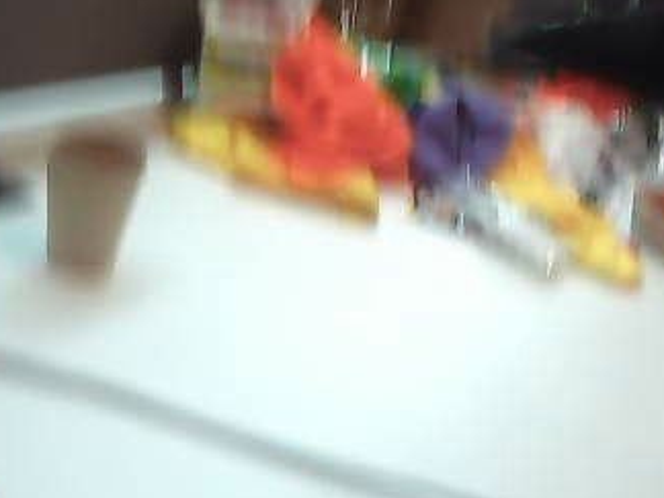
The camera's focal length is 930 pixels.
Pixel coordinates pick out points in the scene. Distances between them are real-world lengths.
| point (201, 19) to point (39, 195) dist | 31 cm |
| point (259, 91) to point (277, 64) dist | 4 cm |
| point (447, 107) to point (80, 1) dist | 42 cm |
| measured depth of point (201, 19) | 103 cm |
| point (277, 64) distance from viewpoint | 101 cm |
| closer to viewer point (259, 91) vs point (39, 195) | point (39, 195) |
